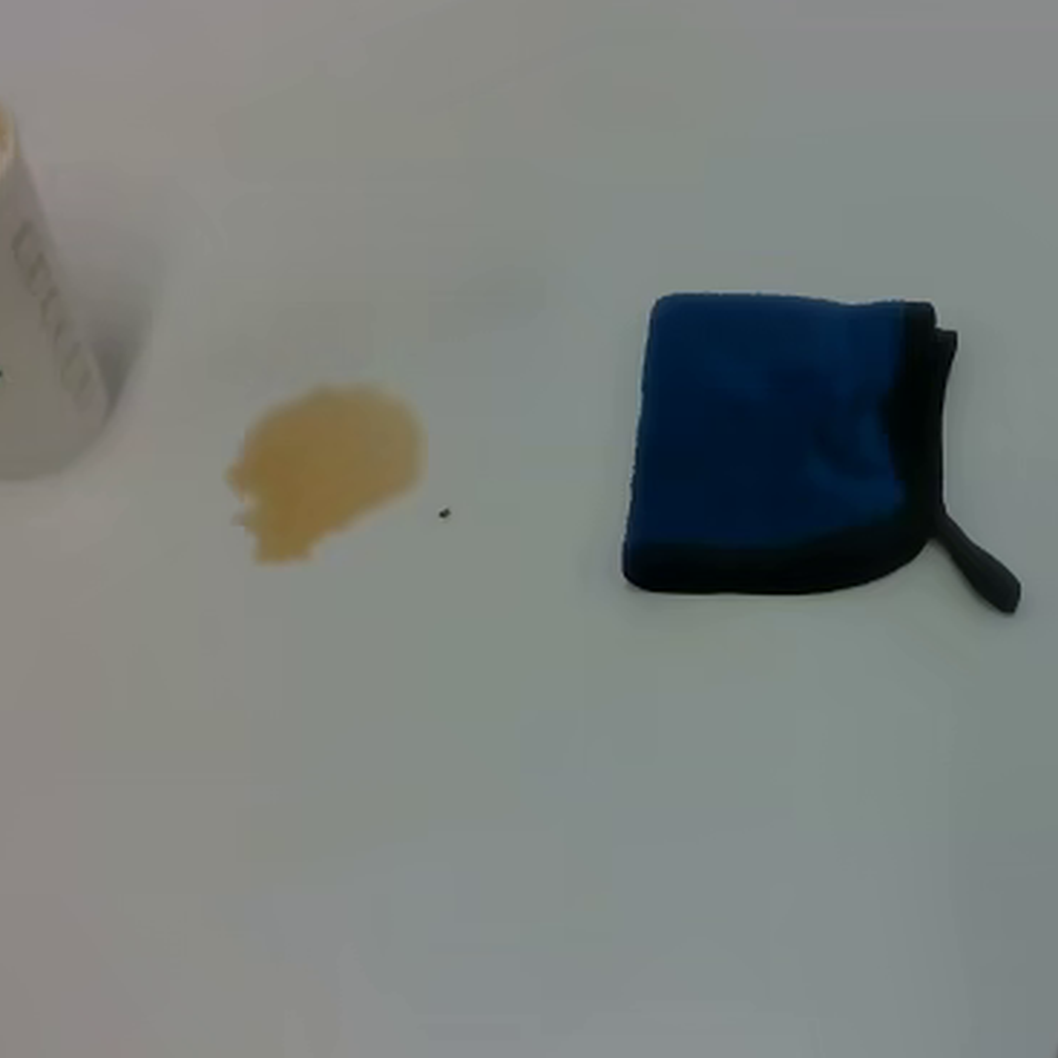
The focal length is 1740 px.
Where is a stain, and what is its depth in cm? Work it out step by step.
Pixel: (332, 455)
Opposite edges: (239, 517), (404, 406)
Span in the image = √((404 − 239)² + (517 − 406)²) = 199 px
True span ≈ 6.9 cm
Distance = focal length × true span / span in the image = 1740 × 6.9 / 199 = 60.3 cm
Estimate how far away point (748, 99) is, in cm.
69.6
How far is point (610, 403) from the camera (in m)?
0.618
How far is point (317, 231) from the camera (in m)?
0.668
